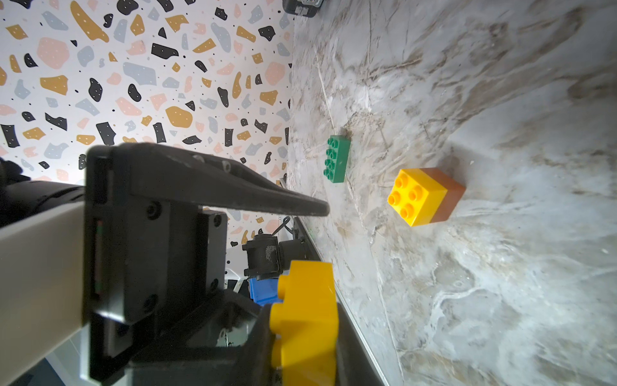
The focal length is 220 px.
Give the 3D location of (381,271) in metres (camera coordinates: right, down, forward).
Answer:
(0.097, 0.092, 0.269)

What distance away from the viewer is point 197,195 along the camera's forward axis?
86mm

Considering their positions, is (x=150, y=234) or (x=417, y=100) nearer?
(x=150, y=234)

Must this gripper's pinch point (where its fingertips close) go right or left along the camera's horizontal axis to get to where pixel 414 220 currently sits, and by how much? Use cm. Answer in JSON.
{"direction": "right", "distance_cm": 8.5}

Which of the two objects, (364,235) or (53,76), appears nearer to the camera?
(364,235)

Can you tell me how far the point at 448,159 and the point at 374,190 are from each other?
0.100 metres

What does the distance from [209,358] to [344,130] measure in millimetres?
304

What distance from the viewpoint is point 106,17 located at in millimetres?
481

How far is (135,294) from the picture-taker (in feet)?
0.292

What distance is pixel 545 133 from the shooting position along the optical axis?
12.3 cm

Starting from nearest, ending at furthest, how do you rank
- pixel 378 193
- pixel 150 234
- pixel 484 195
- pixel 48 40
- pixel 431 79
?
pixel 150 234, pixel 484 195, pixel 431 79, pixel 378 193, pixel 48 40

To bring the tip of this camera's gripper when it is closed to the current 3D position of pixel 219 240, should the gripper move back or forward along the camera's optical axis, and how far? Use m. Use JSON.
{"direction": "forward", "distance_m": 0.045}

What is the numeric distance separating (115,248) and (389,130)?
24.6 centimetres

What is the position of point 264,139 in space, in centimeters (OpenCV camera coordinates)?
(-12.9, -15.8, 70.1)

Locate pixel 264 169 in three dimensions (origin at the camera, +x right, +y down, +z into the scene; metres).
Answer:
(-0.137, -0.073, 0.744)

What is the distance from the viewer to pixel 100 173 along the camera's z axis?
0.089m

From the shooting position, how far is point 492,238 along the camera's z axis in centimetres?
15.1

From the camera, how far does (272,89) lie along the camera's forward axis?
2.116ft

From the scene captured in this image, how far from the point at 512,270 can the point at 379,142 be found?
6.38 inches

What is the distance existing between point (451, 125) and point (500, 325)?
14.0 centimetres

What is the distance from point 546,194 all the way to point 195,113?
27.36 inches

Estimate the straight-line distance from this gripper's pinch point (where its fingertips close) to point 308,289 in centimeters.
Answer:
2.3

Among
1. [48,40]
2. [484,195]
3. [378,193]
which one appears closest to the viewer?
[484,195]

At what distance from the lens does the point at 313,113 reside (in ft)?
1.458

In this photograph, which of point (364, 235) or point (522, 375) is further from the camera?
point (364, 235)

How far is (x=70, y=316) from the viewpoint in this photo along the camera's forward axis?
8.6cm

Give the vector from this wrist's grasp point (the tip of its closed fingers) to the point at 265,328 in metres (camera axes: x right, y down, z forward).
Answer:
(-0.014, -0.008, -0.023)
